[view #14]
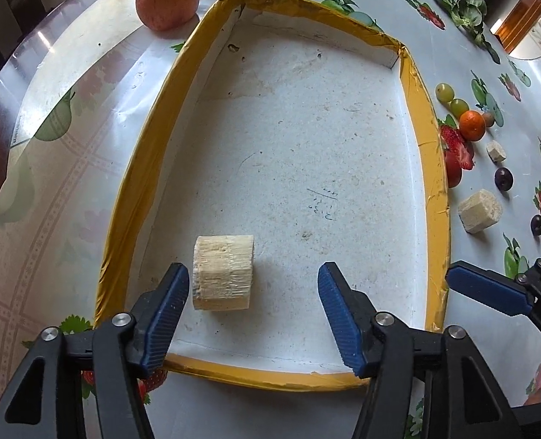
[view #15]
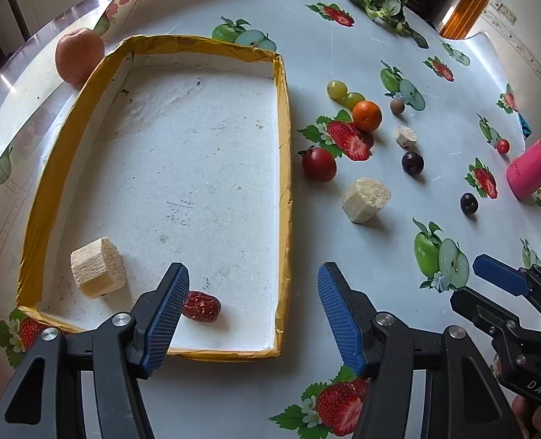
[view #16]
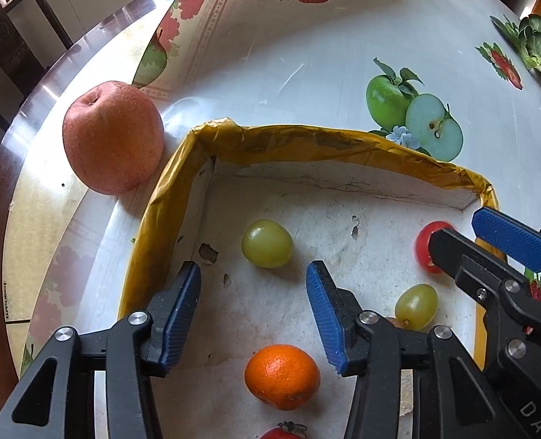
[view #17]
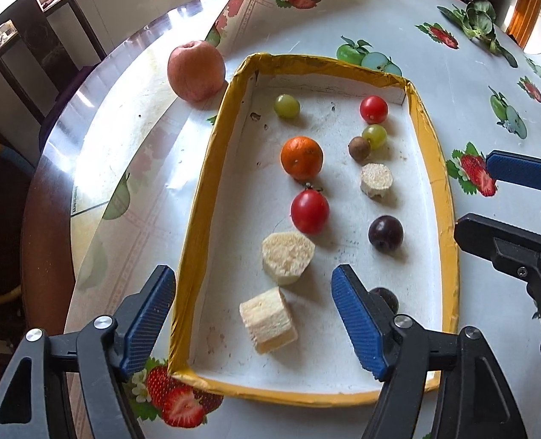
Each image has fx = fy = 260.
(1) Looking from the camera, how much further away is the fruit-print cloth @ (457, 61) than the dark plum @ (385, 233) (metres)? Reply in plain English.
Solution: Behind the dark plum @ (385, 233), at a greater camera distance, sits the fruit-print cloth @ (457, 61), by 0.096 m.
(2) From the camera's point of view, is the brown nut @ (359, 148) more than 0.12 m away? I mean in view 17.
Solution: Yes.
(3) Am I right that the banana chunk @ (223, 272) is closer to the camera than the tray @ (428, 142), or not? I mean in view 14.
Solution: Yes.
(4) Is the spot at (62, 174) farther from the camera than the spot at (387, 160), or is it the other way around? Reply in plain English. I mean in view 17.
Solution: Comparing the spot at (387, 160) and the spot at (62, 174), the more distant object is the spot at (62, 174).
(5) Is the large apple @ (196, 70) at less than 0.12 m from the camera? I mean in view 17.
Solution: No.
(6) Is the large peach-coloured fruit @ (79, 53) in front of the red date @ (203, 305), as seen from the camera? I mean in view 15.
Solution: No.
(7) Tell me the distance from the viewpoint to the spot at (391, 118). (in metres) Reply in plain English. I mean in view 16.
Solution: In camera coordinates, the spot at (391, 118) has a depth of 0.173 m.
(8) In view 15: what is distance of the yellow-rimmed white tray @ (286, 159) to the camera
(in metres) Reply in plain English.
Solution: The depth at the yellow-rimmed white tray @ (286, 159) is 0.201 m.
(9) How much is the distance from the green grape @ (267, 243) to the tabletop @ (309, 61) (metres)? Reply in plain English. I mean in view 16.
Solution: The real-world distance between the green grape @ (267, 243) and the tabletop @ (309, 61) is approximately 0.150 m.
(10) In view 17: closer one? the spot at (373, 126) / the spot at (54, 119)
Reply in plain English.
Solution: From the camera's viewpoint, the closer of the spot at (373, 126) and the spot at (54, 119) is the spot at (373, 126).
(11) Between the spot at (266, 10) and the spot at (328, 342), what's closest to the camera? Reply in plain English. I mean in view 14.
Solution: Of the spot at (328, 342) and the spot at (266, 10), the one nearer the lens is the spot at (328, 342).
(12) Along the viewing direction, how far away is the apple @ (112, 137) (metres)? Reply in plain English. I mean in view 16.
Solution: The range from the camera to the apple @ (112, 137) is 0.120 m.
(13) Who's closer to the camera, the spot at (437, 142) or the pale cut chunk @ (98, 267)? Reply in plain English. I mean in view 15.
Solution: Of the pale cut chunk @ (98, 267) and the spot at (437, 142), the one nearer the lens is the pale cut chunk @ (98, 267).
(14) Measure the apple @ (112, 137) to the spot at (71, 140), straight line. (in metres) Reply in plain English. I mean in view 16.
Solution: The distance of the apple @ (112, 137) from the spot at (71, 140) is about 0.028 m.
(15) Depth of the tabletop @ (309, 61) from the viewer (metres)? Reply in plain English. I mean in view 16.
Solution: The tabletop @ (309, 61) lies at roughly 0.180 m from the camera.
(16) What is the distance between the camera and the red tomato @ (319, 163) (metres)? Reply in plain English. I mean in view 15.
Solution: The distance between the lens and the red tomato @ (319, 163) is 0.226 m.
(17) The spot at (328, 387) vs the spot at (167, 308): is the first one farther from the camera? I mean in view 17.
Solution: Yes.
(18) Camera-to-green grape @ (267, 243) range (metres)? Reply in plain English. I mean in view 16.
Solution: In camera coordinates, the green grape @ (267, 243) has a depth of 0.128 m.
